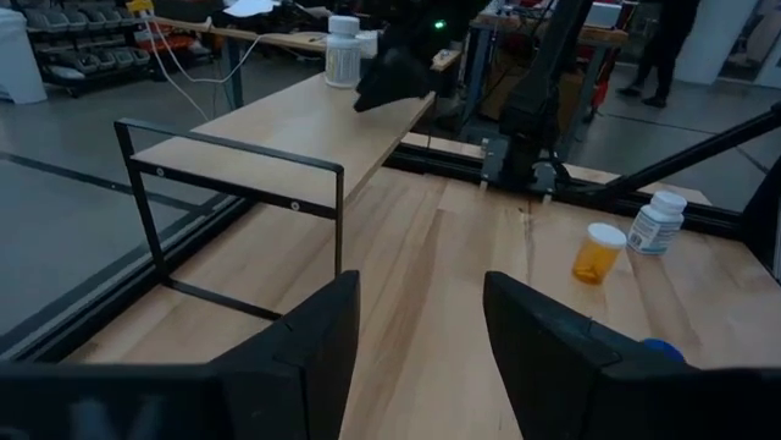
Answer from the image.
**right or left: where does the cluttered worktable at (435, 230) have to go to get to the white bottle at (657, 224)?
A: right
B: left**
A: right

**Is the width of the white bottle at (657, 224) over 1 in?
A: Yes
B: No**
A: Yes

**Imagine someone sliding the cluttered worktable at (435, 230) over to the orange medicine bottle at (603, 245). Right or left, in the image?
A: right
B: left**
A: right

